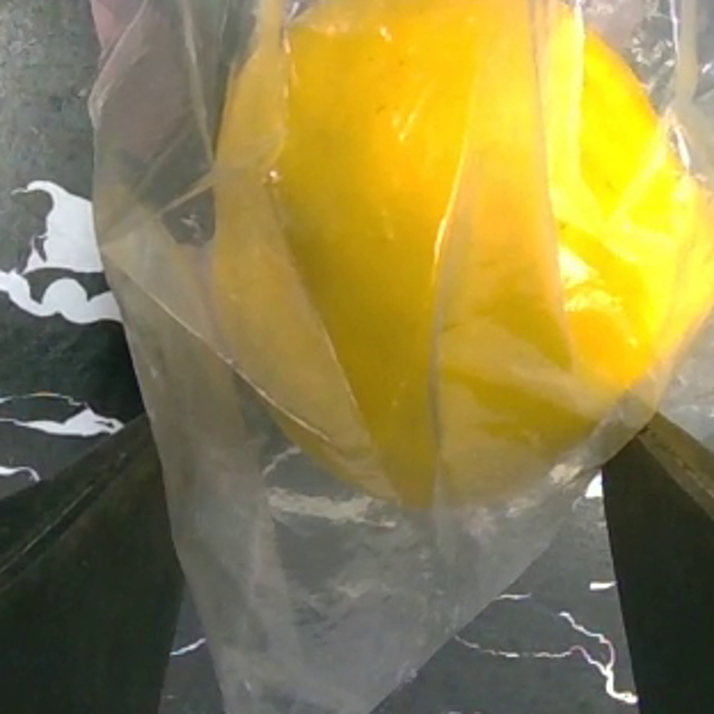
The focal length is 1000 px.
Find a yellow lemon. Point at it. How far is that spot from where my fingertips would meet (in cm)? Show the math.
Where the fingertips would meet: pixel (398, 416), depth ≈ 14.9 cm
Yellow lemon: pixel (472, 232), depth ≈ 12.0 cm
Forward = object depth - fingertip depth = 12.0 - 14.9 = -2.9 cm
Right of the fingertips ≈ 0.9 cm
Down from the fingertips ≈ -2.6 cm
Total distance = sqrt(forward^2 + right^2 + down^2) = sqrt((-2.9)^2 + 0.9^2 + (-2.6)^2) = 4.0 cm
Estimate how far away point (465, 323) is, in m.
0.122
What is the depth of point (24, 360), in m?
0.171
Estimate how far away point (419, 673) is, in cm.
20.1
